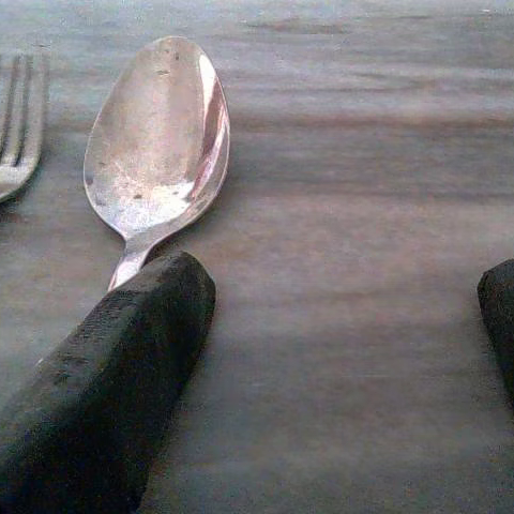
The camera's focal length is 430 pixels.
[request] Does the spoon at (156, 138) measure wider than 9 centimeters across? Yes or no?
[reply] No
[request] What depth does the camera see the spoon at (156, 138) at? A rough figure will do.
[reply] Approx. 12 centimeters
